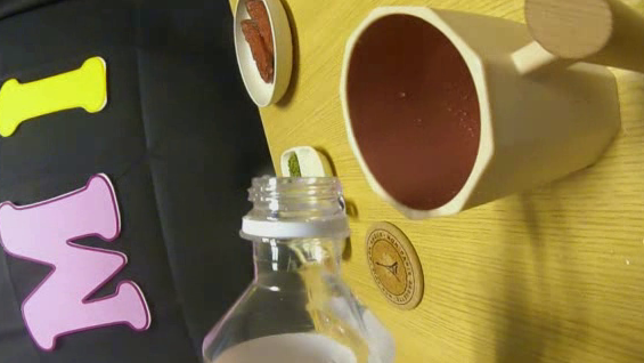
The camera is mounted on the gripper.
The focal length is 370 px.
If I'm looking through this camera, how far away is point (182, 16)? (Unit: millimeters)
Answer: 773 millimeters from the camera.
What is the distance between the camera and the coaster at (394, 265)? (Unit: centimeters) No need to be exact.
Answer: That's 34 centimeters.
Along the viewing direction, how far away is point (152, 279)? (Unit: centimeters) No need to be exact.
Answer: About 62 centimeters from the camera.
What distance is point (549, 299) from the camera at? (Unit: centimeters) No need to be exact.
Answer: Somewhere near 18 centimeters.
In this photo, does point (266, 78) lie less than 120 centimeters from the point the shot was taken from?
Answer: Yes
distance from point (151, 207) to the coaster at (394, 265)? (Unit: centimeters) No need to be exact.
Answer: My estimate is 50 centimeters.
